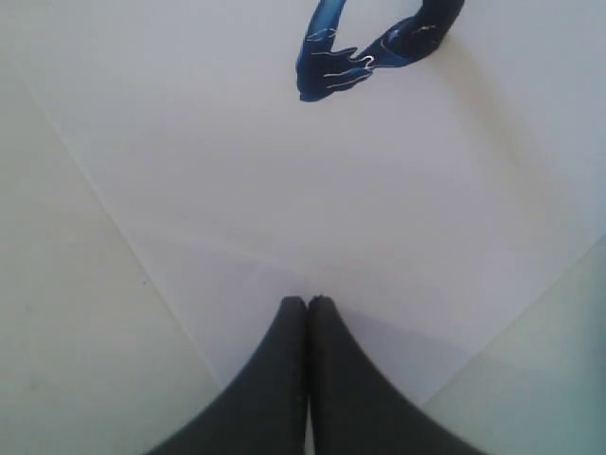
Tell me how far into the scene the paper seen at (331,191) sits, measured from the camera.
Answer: 15.9 centimeters.
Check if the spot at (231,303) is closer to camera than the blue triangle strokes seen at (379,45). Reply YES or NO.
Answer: YES.
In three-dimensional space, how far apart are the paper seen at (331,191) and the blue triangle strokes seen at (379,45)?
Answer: 7.3 centimeters.
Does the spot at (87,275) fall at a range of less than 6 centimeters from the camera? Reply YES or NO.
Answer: NO.
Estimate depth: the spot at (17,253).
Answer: 13.5 centimeters.
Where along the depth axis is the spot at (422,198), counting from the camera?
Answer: 16.3 centimeters.
